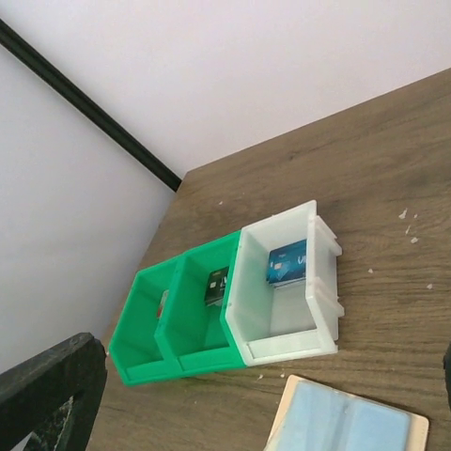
<question>Determine the axial distance between the fingertips and the green tray at (172, 334).</question>
<answer>31.9 cm</answer>
<question>what sideways move puts the gripper in line with the green tray at (172, 334)?</question>
<answer>13.8 cm to the left</answer>
